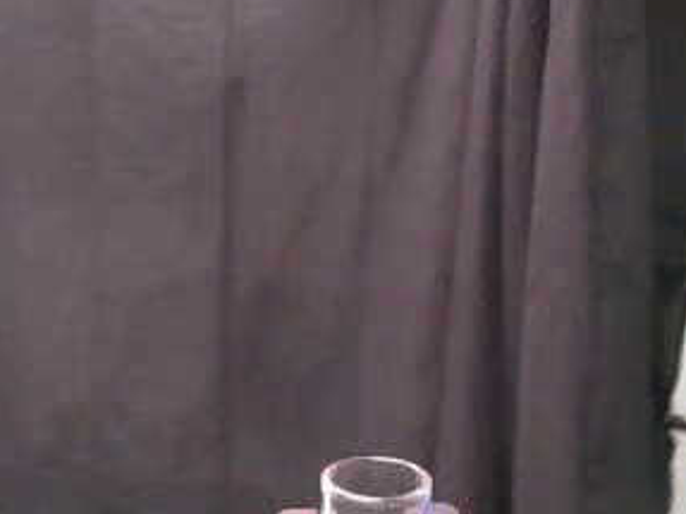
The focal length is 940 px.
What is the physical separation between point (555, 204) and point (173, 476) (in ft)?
2.117

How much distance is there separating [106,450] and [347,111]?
21.93 inches

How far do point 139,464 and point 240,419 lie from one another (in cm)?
15.0

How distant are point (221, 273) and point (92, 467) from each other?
1.037ft

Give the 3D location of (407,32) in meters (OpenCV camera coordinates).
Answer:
(0.084, -0.295, 1.222)

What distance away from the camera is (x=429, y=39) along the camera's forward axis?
1.214m

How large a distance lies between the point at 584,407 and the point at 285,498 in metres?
0.477

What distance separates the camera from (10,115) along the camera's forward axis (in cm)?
126.8

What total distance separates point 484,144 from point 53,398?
0.667 m

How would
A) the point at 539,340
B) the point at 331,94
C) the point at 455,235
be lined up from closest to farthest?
the point at 539,340, the point at 455,235, the point at 331,94

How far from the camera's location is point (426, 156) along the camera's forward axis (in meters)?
1.189

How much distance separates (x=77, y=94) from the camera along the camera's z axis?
125.4 cm

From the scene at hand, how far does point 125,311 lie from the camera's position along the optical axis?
125.9cm

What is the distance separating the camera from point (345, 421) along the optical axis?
1232 mm

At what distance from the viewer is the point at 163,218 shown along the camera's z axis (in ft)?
4.092

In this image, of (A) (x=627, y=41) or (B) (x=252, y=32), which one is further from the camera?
(B) (x=252, y=32)

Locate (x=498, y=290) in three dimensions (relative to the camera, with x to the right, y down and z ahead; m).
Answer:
(0.170, 0.036, 1.050)

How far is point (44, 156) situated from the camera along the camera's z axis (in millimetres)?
1265

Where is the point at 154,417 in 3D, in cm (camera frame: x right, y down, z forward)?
(-25.3, 21.3, 126.1)

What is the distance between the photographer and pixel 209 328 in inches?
49.19

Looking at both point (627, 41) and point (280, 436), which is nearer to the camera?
point (627, 41)

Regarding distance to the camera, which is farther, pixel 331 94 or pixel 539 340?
pixel 331 94

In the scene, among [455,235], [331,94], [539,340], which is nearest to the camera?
[539,340]
